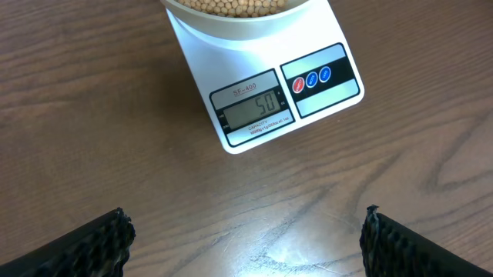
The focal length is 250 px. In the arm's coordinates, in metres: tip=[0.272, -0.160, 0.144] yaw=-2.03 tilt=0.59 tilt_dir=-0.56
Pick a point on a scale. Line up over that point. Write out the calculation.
Scale: pixel (278, 80)
Where the gripper would land: (235, 193)
Error right in the picture ≈ 0.037 m
Error up in the picture ≈ 0.108 m
Picture right, in the arm's axes = (cos(yaw), sin(yaw)) = (cos(-2.03), sin(-2.03)) = (-0.443, -0.896)
Picture up, in the arm's axes = (-sin(yaw), cos(yaw)) = (0.896, -0.443)
Move = error right × picture right + error up × picture up = 0.037 × (-0.443, -0.896) + 0.108 × (0.896, -0.443) = (0.080, -0.081) m
New position = tip + move = (0.272, -0.160) + (0.080, -0.081) = (0.352, -0.241) m
Length of the move = √(0.080² + (-0.081)²) = 0.114 m
Lined up before the move (within 0.02 m)? 0.114 ≥ 0.02, so no
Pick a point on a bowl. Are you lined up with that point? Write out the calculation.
Bowl: pixel (228, 28)
Where the gripper would land: (235, 193)
Error right in the picture ≈ -0.009 m
Error up in the picture ≈ 0.116 m
Picture right, in the arm's axes = (cos(yaw), sin(yaw)) = (cos(-2.03), sin(-2.03)) = (-0.443, -0.896)
Picture up, in the arm's axes = (-sin(yaw), cos(yaw)) = (0.896, -0.443)
Move = error right × picture right + error up × picture up = -0.009 × (-0.443, -0.896) + 0.116 × (0.896, -0.443) = (0.108, -0.043) m
New position = tip + move = (0.272, -0.160) + (0.108, -0.043) = (0.380, -0.203) m
Length of the move = √(0.108² + (-0.043)²) = 0.116 m
Lined up (within 0.02 m)? 0.116 ≥ 0.02, so no
